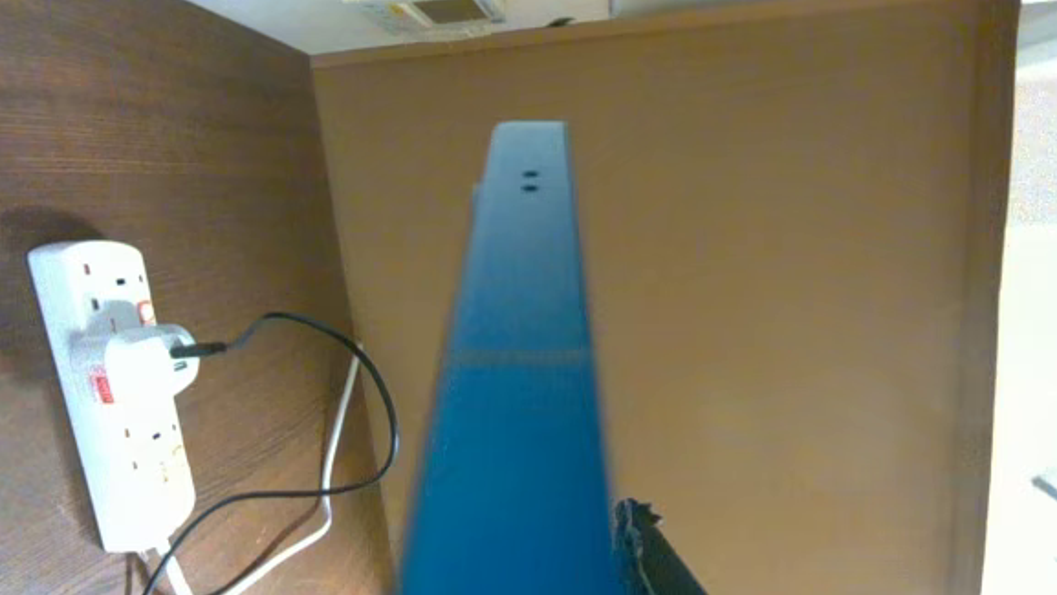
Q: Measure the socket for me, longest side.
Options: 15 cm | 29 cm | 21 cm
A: 21 cm
